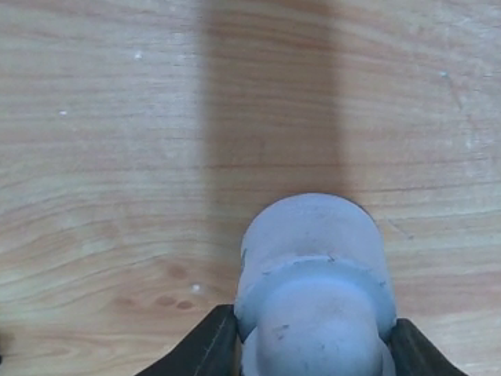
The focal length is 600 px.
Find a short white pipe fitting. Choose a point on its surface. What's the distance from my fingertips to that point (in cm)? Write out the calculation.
Where the fingertips would meet: pixel (314, 328), depth: about 14.9 cm
Short white pipe fitting: pixel (317, 302), depth: about 12.3 cm
Ahead = object depth - fingertip depth = 12.3 - 14.9 = -2.6 cm
Right of the fingertips: about 0.1 cm
Down from the fingertips: about -0.8 cm
Distance = sqrt(ahead^2 + right^2 + down^2) = sqrt((-2.6)^2 + 0.1^2 + (-0.8)^2) = 2.7 cm
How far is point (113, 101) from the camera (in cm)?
13.7
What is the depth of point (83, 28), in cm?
12.8
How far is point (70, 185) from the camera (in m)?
0.148
